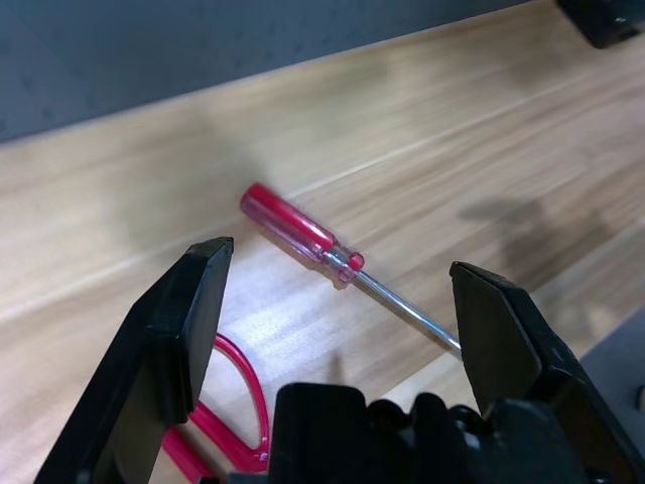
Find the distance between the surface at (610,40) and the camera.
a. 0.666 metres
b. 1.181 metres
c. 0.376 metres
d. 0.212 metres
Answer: c
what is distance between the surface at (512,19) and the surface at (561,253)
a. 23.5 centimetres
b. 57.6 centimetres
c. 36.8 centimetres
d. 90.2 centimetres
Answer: a
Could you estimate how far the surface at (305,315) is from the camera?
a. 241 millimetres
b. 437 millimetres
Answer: a
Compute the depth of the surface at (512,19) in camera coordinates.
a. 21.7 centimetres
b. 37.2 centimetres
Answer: b
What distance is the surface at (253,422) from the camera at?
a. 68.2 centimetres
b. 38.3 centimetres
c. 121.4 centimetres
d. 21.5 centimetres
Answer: d
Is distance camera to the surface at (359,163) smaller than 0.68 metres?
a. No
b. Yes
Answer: b
